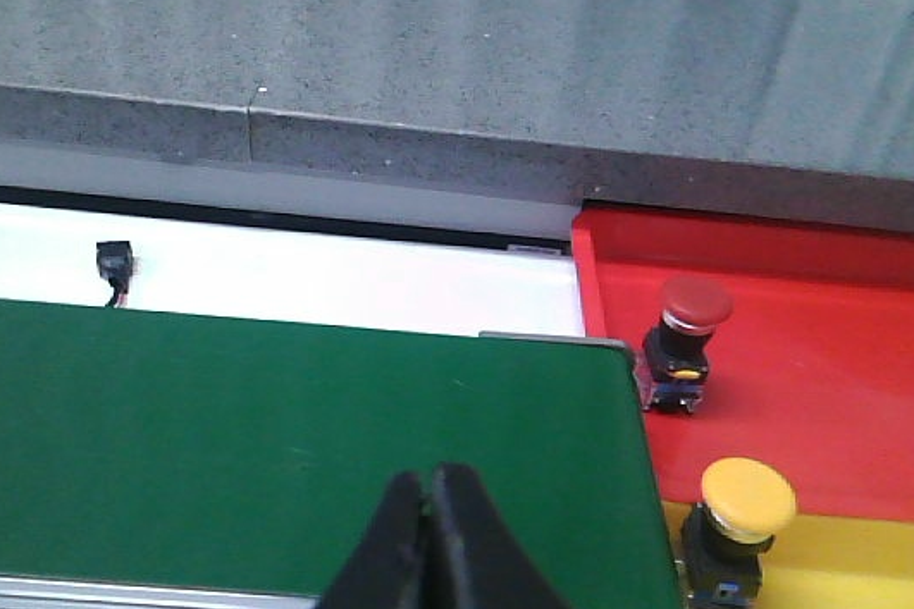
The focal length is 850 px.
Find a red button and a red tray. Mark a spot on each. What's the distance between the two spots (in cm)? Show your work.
Red button: at (697, 301), depth ~ 44.6 cm
Red tray: at (847, 356), depth ~ 53.6 cm
Offset in the image plane ~ 12.7 cm
Depth offset = 53.6 - 44.6 = 9.0 cm
Distance = sqrt(offset in the image plane**2 + depth offset**2) = sqrt(12.7**2 + 9.0**2) = 15.6 cm
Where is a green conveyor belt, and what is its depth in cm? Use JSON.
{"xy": [66, 442], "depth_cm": 35.2}
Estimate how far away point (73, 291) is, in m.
0.539
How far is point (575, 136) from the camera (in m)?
0.542
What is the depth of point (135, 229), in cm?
59.1
